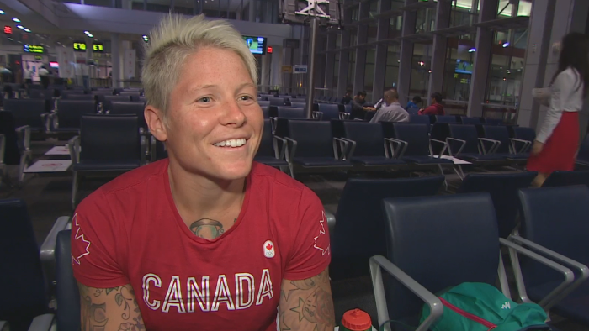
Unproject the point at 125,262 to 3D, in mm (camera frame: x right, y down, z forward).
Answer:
(-424, 244, 923)

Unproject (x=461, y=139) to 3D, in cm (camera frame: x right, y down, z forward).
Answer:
(249, -40, 551)

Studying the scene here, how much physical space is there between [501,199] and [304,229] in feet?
6.08

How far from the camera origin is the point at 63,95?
7.24 m

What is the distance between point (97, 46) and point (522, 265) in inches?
903

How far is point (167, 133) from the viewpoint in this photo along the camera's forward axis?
95cm

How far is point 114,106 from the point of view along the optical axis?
5.41 meters

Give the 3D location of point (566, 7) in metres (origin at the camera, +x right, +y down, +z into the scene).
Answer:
(4.90, -2.86, 6.64)

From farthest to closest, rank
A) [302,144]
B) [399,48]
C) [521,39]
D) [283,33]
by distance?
1. [283,33]
2. [399,48]
3. [521,39]
4. [302,144]

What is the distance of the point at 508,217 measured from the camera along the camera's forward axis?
96.8 inches

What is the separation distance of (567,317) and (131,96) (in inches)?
277

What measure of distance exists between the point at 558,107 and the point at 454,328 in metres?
2.50

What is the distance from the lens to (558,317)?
88.4 inches

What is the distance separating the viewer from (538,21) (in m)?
7.11

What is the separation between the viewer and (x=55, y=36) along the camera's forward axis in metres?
20.1

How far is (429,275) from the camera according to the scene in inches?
59.2

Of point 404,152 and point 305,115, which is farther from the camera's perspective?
point 305,115

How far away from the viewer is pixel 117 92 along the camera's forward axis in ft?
31.8

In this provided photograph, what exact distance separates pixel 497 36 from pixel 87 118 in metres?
9.15

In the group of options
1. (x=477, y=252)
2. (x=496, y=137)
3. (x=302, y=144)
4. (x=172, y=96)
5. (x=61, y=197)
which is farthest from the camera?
(x=496, y=137)

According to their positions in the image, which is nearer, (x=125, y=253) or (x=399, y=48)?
(x=125, y=253)

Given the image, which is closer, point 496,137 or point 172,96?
point 172,96

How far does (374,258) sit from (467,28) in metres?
9.34
